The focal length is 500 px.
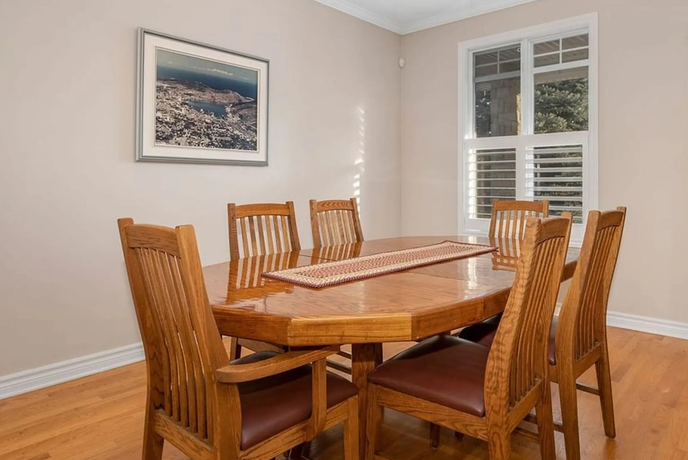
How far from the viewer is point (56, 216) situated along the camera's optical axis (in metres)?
2.84

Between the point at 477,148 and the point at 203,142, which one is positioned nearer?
the point at 203,142

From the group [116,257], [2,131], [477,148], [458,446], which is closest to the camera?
[458,446]

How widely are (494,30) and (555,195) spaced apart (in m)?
1.52

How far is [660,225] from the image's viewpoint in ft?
11.0

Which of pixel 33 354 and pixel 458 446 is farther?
pixel 33 354

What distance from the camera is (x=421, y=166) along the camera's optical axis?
4744 mm

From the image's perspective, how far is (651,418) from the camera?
7.34ft

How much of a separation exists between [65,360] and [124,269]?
0.59 m

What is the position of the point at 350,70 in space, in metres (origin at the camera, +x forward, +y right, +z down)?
(4.34, 0.08, -1.44)

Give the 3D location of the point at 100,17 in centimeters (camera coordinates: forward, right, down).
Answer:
(289, -139, -123)

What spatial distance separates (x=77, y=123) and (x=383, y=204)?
2674 mm

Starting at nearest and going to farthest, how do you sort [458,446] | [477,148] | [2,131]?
1. [458,446]
2. [2,131]
3. [477,148]

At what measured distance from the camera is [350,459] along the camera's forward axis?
1605 mm

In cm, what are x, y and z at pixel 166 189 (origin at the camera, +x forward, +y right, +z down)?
(326, -111, -27)

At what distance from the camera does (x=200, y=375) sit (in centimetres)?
134

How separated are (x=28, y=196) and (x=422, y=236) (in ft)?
8.72

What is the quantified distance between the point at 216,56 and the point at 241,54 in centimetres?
20

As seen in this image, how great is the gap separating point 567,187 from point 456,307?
2.89m

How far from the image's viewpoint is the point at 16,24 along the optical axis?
8.56 ft

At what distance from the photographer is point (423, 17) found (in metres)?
4.51

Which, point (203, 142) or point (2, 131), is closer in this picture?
point (2, 131)

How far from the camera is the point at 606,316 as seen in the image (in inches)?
93.2
